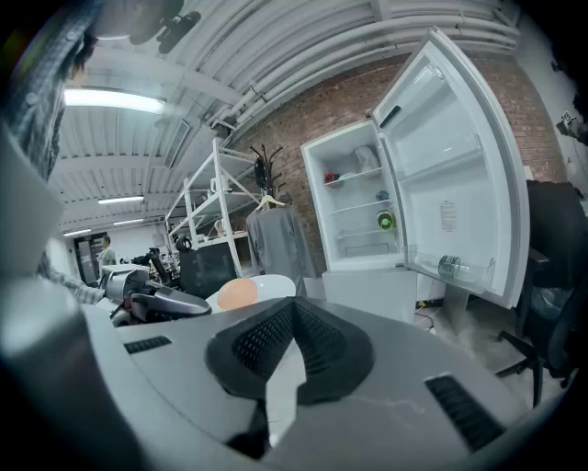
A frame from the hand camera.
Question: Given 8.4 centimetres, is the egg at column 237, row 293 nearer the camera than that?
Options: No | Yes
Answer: No

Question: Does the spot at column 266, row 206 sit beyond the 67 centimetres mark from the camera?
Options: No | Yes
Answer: Yes

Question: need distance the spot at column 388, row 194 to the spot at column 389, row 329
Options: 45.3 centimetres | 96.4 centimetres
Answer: 96.4 centimetres

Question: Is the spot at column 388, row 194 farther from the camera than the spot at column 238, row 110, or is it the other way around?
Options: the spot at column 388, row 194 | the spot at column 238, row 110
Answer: the spot at column 238, row 110

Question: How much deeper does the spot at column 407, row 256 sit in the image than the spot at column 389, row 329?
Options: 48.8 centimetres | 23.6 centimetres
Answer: 48.8 centimetres

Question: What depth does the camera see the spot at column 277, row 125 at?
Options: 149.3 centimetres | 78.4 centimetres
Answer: 149.3 centimetres

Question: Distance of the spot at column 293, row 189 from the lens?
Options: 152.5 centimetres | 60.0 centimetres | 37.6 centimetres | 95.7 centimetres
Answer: 152.5 centimetres

